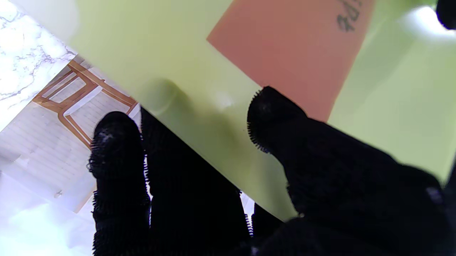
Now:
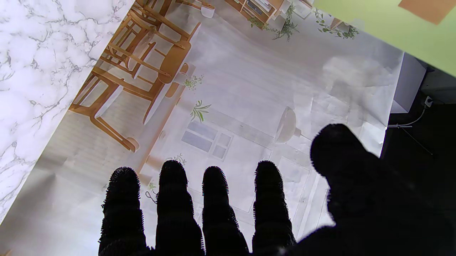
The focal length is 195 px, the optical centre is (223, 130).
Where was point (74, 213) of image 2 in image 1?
[15, 219]
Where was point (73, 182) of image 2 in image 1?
[22, 183]
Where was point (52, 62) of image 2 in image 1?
[18, 46]
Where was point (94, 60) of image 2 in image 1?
[72, 54]
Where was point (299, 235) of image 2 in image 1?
out of view
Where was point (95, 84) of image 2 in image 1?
[72, 80]
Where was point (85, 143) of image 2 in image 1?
[46, 142]
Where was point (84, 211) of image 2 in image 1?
[28, 218]
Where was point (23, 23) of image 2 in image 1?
out of view
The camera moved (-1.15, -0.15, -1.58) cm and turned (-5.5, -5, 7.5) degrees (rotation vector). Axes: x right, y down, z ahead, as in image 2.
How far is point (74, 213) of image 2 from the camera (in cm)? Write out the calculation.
Match in image 1: (15, 219)
Lens distortion: too large to triangulate
Depth: about 46.5 cm
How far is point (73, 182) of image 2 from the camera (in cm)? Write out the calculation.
Match in image 1: (22, 183)
Lens distortion: small
Without the rotation = (22, 183) rotated by (5.5, 5, -7.5) degrees = (65, 182)
Disparity in x = 65 - 73 = -8 px, too small to triangulate
Depth: about 48.5 cm
